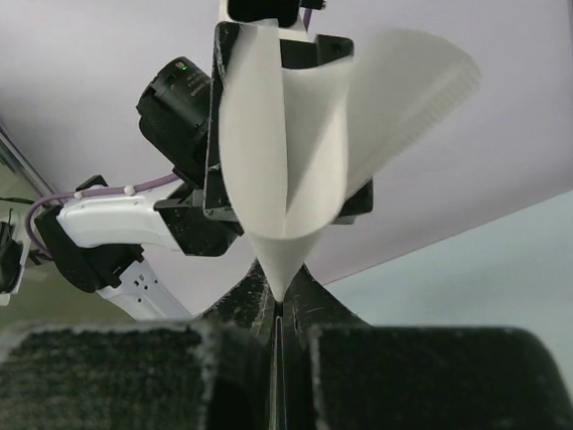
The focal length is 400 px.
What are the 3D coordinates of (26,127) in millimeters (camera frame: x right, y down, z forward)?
(-474, -160, 704)

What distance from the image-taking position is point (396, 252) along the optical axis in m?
0.876

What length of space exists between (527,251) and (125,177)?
751 mm

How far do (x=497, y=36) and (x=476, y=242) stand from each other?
37.0cm

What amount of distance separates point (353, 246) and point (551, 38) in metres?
0.523

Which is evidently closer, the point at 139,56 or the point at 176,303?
the point at 176,303

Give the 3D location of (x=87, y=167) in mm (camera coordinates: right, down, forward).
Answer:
(-382, -91, 745)

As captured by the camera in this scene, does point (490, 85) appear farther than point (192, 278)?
No

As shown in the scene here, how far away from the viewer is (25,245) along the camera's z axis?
0.731 meters

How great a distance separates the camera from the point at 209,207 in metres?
0.196

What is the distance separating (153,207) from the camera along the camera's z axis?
366 mm

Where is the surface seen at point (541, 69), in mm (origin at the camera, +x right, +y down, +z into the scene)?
(456, -259, 695)

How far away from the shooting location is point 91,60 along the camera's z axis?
65.4cm

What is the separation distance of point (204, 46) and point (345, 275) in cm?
55.8

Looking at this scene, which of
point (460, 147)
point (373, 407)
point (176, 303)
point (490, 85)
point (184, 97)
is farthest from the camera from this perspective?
point (460, 147)

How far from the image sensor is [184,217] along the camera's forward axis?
0.342 metres

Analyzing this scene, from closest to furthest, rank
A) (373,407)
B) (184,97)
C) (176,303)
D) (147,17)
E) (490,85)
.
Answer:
(373,407) → (184,97) → (176,303) → (147,17) → (490,85)

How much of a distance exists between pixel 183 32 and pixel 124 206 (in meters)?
0.379

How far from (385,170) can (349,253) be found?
0.204 meters

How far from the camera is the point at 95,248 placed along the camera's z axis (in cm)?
48.9

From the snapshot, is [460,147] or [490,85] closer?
[490,85]

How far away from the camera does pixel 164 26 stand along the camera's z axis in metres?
0.632

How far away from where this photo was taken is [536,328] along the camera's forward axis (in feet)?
1.872
